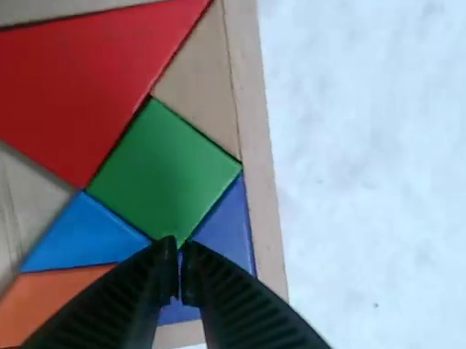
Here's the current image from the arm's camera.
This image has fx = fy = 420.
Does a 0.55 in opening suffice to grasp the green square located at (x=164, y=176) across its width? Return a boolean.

false

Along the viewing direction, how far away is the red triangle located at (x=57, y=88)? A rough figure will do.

5 in

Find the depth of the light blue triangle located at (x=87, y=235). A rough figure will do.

5 in

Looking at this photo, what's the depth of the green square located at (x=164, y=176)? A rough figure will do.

5 in

